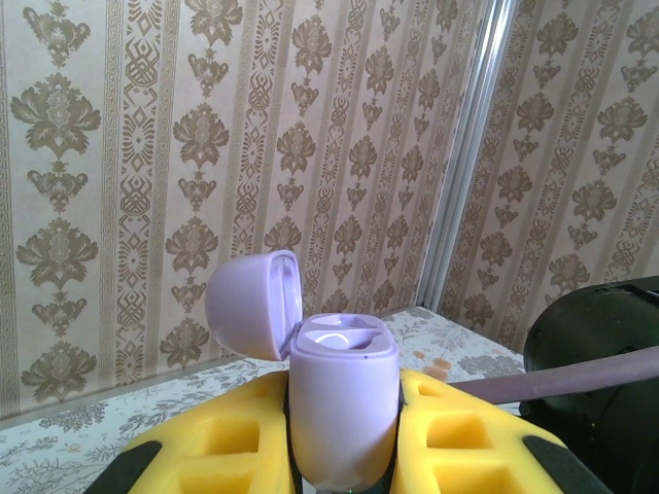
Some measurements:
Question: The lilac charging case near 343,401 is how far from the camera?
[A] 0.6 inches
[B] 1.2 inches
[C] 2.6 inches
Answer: C

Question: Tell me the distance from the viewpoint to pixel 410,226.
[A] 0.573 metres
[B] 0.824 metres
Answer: B

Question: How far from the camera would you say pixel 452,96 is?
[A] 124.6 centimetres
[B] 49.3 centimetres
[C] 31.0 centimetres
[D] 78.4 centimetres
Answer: D

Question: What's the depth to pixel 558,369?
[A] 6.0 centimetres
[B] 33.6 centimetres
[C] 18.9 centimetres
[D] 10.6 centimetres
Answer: D

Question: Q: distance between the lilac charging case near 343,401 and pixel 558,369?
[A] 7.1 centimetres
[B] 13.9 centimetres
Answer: A

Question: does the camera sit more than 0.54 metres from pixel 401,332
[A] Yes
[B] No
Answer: A

